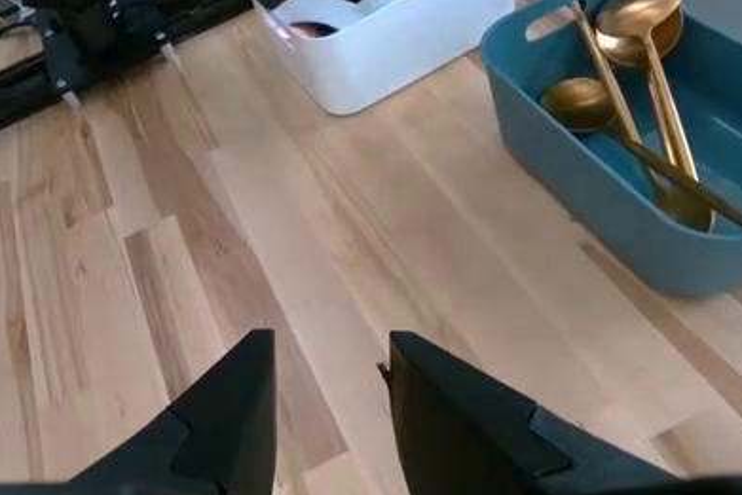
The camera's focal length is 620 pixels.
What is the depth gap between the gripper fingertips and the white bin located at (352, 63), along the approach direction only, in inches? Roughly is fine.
It's 15 in.
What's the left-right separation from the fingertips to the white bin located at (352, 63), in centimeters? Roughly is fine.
4 cm to the right to line up with the white bin located at (352, 63).
